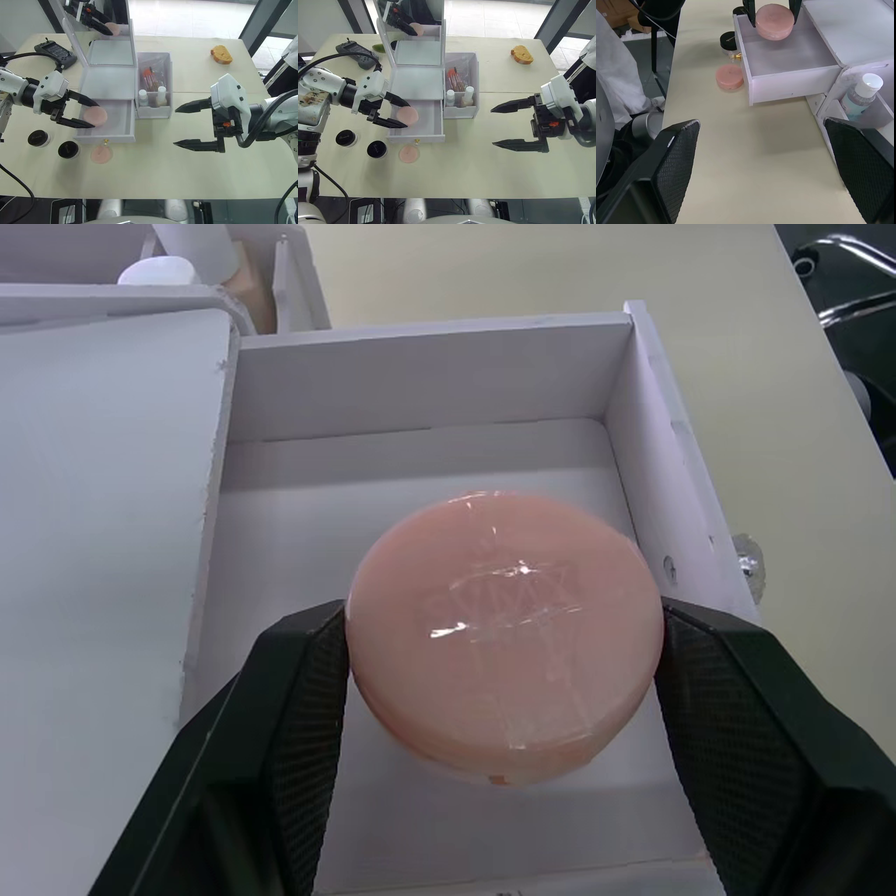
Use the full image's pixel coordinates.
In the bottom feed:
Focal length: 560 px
Let's figure out how wide the pink sponge at <504, 630> is.
(1) 10.9 inches
(2) 2.0 inches
(3) 3.6 inches
(4) 6.2 inches
2

